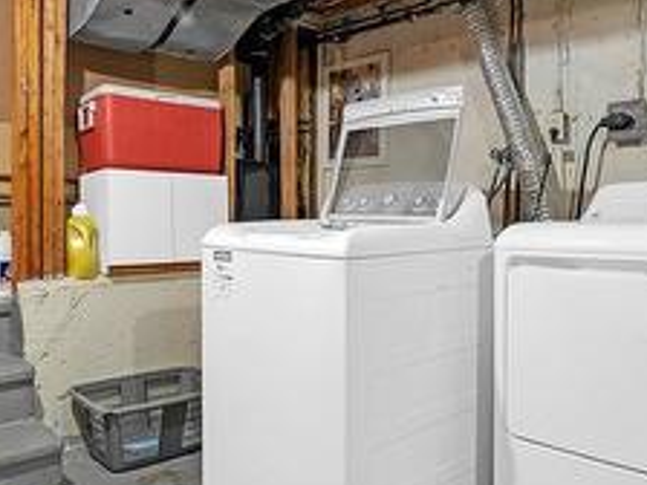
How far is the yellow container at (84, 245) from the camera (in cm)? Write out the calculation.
Edges: (80, 201), (84, 280)
Actual size ~ 37.0 cm
Size in pixels = sqrt((84 - 80)**2 + (280 - 201)**2) = 79 px
Focal length ~ 630 px
Depth = focal length * actual size / size in pixels = 630 * 37.0 / 79 = 295.1 cm
